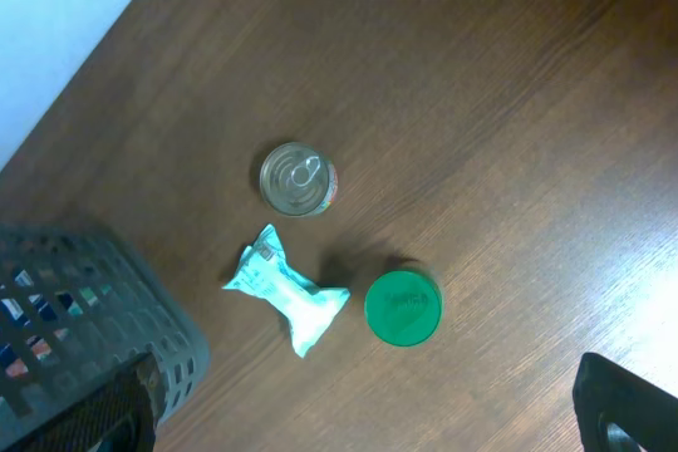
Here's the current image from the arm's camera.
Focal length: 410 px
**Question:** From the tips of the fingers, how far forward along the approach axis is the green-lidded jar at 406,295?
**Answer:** 8.6 inches

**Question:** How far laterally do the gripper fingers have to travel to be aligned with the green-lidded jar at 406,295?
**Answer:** right by 1.1 inches

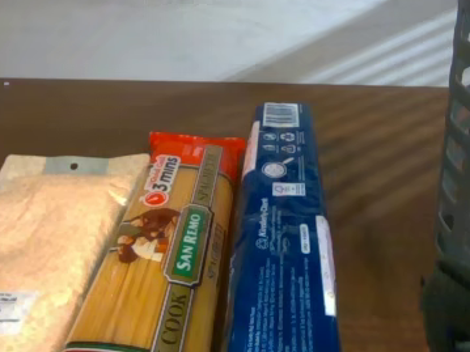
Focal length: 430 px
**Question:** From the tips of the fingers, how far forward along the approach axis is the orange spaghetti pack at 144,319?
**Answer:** 4.2 inches

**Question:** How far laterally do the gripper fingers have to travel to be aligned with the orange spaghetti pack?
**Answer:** left by 1.7 inches

